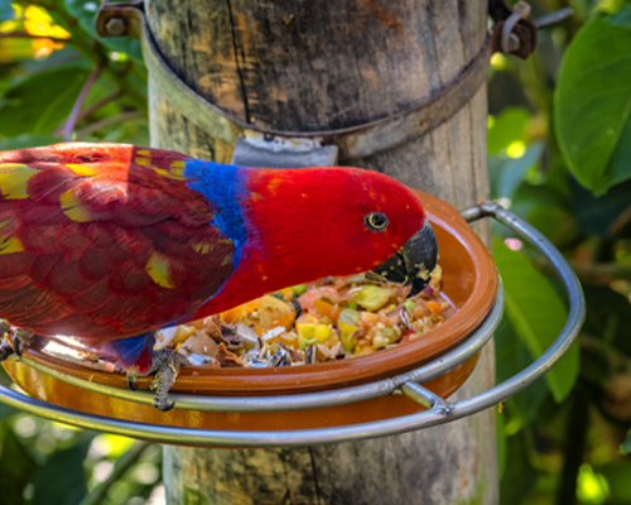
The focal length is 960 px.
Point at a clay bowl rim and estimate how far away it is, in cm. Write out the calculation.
Location: (340, 368)
Edge pixels: (29, 356), (495, 288)
Size in the image = sqrt((495 - 29)^2 + (356 - 288)^2) = 471 px
True size ≈ 17.8 cm
Depth = focal length * true size / size in the image = 960 * 17.8 / 471 = 36.3 cm
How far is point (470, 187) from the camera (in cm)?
49.7
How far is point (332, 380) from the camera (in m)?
0.359
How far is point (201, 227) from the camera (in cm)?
38.9
